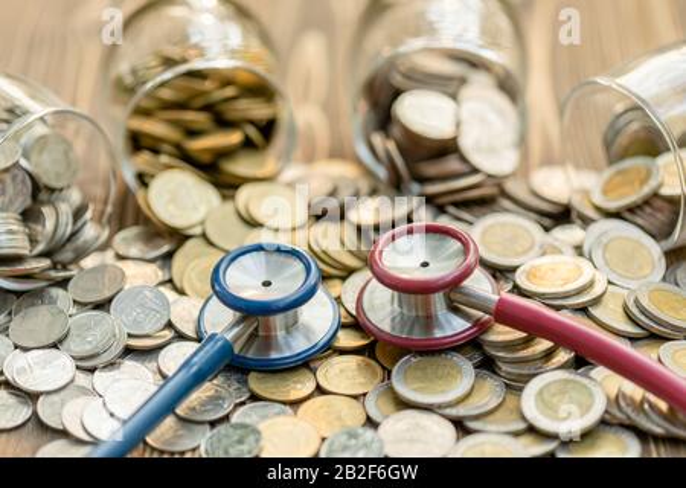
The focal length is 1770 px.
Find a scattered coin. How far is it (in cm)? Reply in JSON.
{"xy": [433, 378], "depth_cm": 55.5}
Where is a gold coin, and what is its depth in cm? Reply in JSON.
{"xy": [602, 444], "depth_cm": 53.4}
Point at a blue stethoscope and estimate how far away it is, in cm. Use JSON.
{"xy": [246, 330], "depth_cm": 55.8}
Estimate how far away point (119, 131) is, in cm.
63.6
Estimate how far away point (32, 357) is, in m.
0.570
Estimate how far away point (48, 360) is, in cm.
56.9
